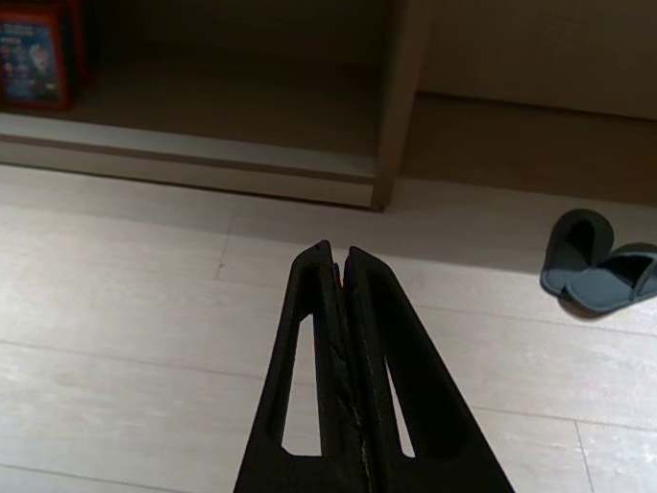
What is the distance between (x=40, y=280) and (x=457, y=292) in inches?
27.62

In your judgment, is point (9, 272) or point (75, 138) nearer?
point (9, 272)

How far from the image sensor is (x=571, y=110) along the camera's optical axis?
1642mm

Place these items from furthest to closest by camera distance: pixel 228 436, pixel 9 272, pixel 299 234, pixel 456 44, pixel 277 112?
pixel 456 44
pixel 277 112
pixel 299 234
pixel 9 272
pixel 228 436

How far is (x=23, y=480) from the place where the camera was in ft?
2.397

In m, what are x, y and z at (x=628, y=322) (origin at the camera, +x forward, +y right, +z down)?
(1.074, 0.507, 0.129)

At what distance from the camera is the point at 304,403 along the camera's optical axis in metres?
0.822

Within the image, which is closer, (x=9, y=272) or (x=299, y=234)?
(x=9, y=272)

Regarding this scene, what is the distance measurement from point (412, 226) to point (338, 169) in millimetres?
179

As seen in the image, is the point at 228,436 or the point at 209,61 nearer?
the point at 228,436

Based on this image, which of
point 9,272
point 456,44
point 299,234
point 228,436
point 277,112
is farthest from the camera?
point 456,44

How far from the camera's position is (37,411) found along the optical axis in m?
0.806

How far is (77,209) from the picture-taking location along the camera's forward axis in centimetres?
113.7

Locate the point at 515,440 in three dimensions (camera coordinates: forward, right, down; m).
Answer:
(0.865, 0.259, 0.270)

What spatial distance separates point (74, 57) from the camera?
1263 mm

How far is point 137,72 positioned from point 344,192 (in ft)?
1.894

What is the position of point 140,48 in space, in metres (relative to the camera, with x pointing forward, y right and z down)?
(1.498, -0.452, -0.474)

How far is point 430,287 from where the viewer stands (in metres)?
1.089

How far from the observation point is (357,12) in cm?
148.1

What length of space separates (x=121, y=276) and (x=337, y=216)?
422 millimetres

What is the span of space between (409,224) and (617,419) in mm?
499

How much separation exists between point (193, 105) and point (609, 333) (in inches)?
36.06

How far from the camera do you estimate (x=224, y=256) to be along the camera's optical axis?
3.576 feet
